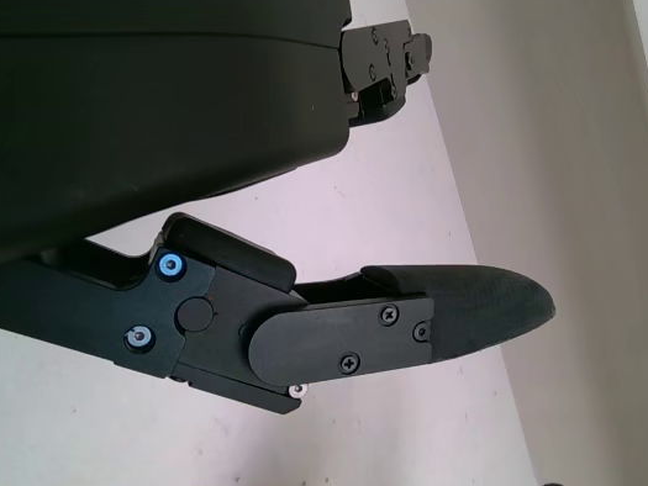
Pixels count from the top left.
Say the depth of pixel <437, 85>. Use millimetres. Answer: approx. 553 millimetres
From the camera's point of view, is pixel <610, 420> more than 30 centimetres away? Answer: yes
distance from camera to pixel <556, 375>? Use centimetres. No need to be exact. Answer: approx. 57 centimetres
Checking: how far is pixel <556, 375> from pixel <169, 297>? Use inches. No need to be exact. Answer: approx. 24 inches
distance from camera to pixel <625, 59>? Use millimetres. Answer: approx. 470 millimetres
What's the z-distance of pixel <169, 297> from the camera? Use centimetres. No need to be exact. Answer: approx. 8 centimetres
